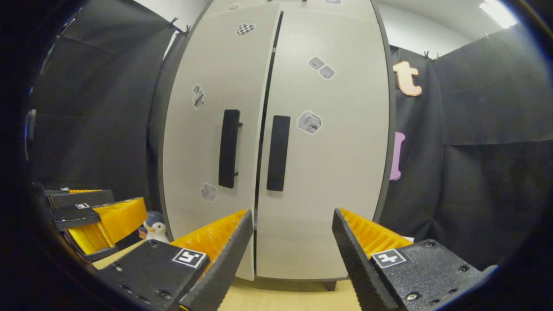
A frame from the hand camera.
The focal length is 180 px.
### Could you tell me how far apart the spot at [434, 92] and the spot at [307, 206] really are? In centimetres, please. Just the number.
107.7

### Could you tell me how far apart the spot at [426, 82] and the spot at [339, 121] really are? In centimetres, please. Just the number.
95.0

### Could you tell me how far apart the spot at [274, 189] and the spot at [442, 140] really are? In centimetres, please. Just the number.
102.9

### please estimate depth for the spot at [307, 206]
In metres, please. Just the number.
0.330

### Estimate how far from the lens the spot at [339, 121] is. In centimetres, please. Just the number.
30.8

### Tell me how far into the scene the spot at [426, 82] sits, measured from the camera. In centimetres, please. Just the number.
69.1

